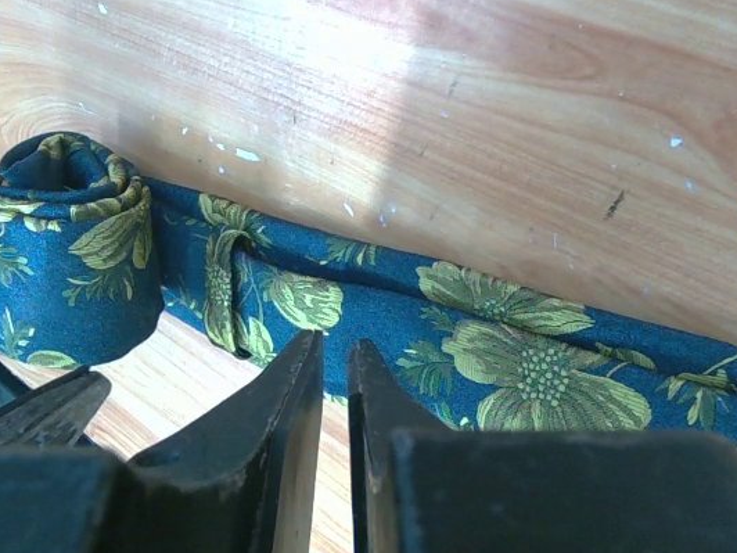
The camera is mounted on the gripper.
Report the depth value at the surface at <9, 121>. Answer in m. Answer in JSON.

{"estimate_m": 0.246}

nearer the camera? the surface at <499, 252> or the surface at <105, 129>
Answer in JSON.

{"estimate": "surface at <499, 252>"}

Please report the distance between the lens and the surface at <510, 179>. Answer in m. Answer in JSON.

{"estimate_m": 0.137}

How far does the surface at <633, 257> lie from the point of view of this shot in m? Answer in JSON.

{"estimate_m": 0.129}

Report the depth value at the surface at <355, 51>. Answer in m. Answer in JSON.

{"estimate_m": 0.145}

